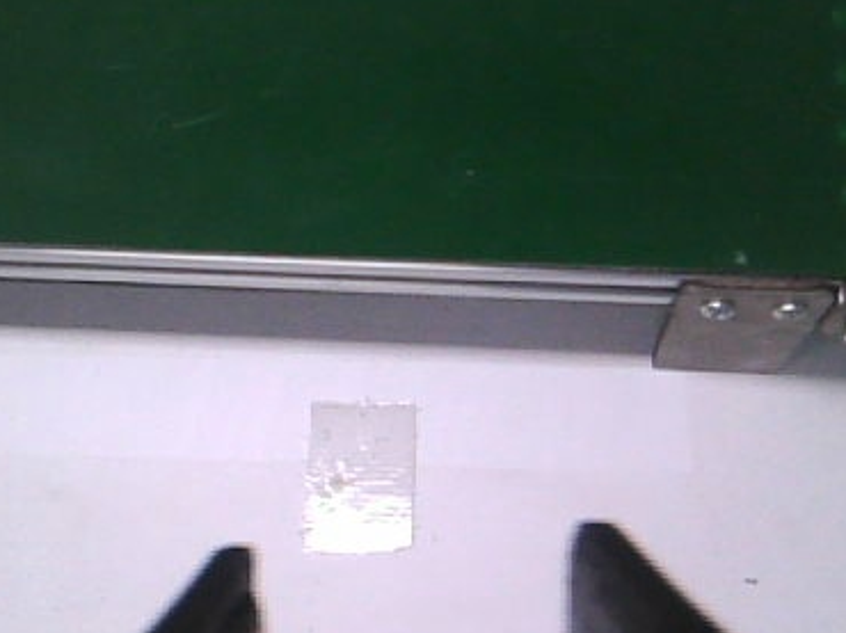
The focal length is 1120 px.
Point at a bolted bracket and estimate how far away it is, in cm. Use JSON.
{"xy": [723, 327], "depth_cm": 27.4}
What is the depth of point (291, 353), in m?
0.33
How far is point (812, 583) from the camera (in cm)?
29.9
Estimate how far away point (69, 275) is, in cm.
28.1
